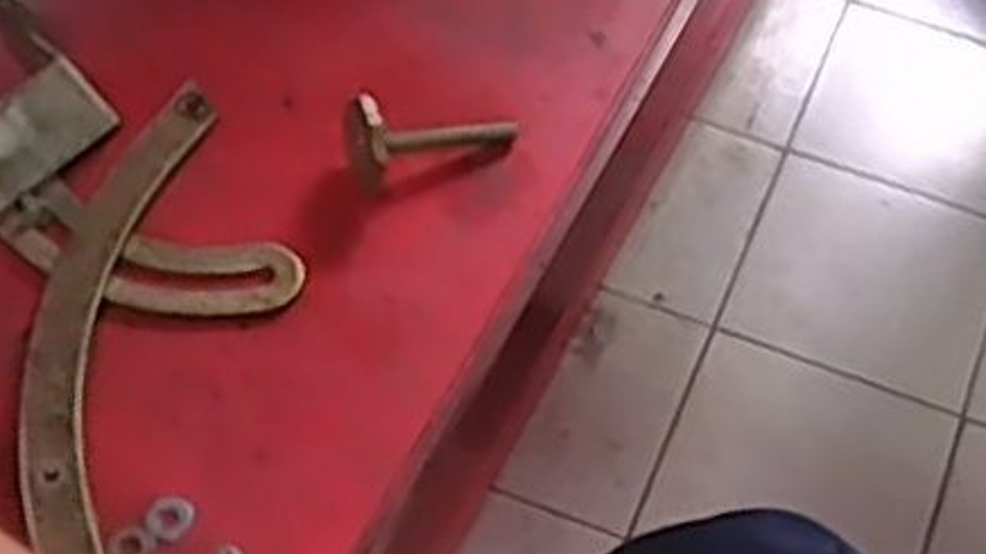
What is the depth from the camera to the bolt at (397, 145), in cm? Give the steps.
Edge pixels: (344, 117), (511, 150)
Physical span parallel to the image plane ≈ 6.2 cm
Span in pixels = √((511 − 344)² + (150 − 117)²) = 170 px
Focal length ≈ 1400 px
Distance = focal length × physical span / span in pixels = 1400 × 6.2 / 170 = 51.1 cm
